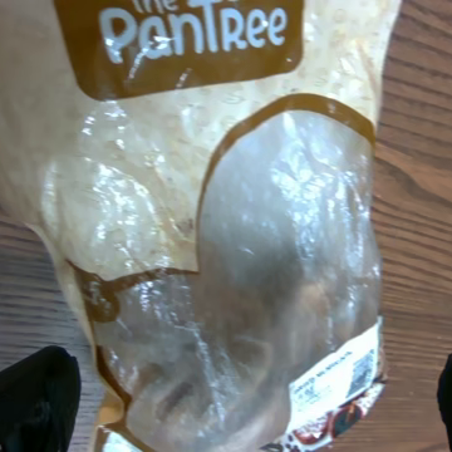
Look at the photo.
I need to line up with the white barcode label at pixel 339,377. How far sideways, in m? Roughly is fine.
0.03 meters right.
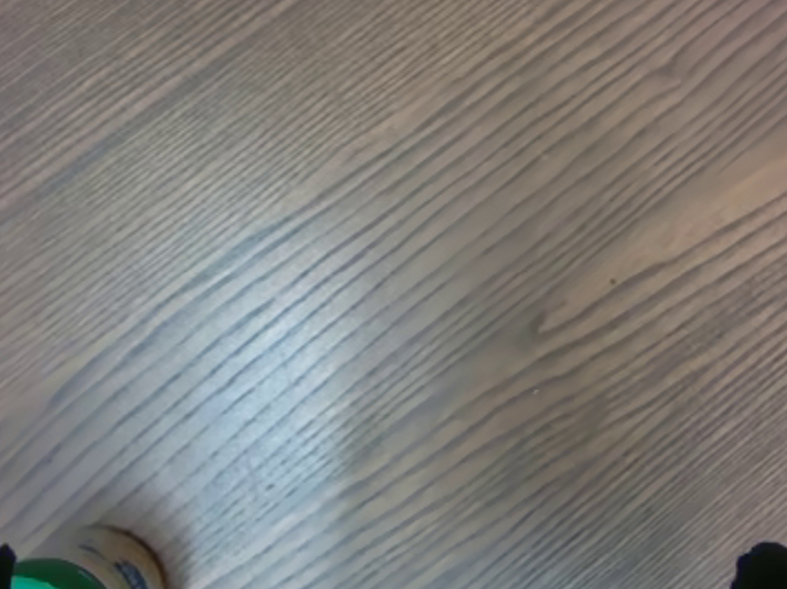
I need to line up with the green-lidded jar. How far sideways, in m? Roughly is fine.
0.12 meters left.
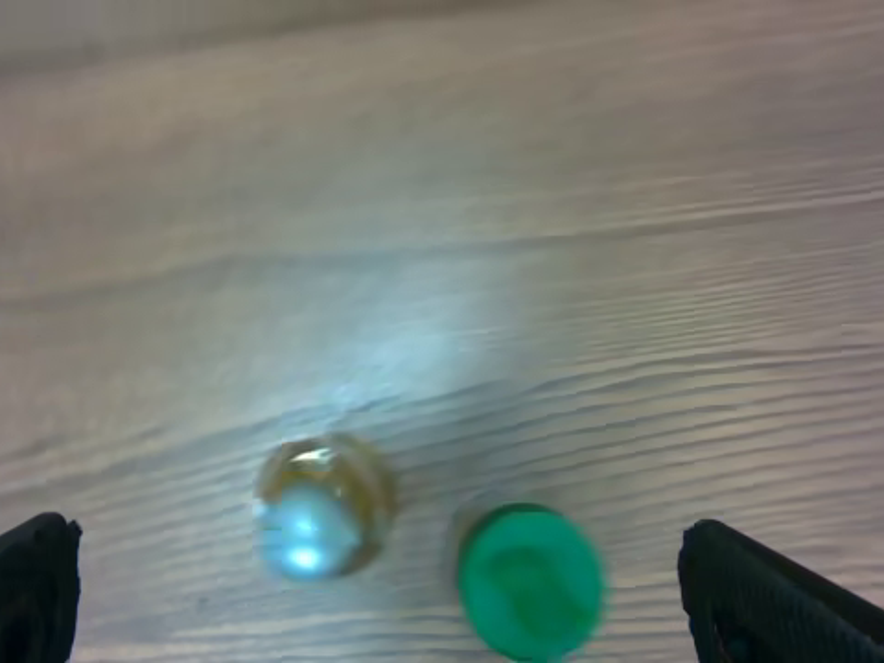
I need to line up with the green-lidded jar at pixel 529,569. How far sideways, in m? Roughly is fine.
0.06 meters right.
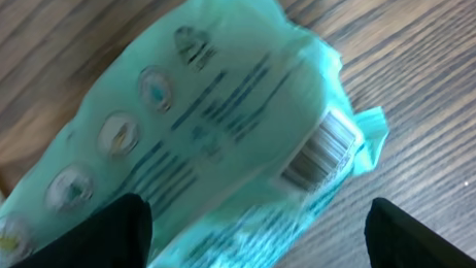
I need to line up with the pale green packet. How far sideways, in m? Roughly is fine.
0.01 meters left.
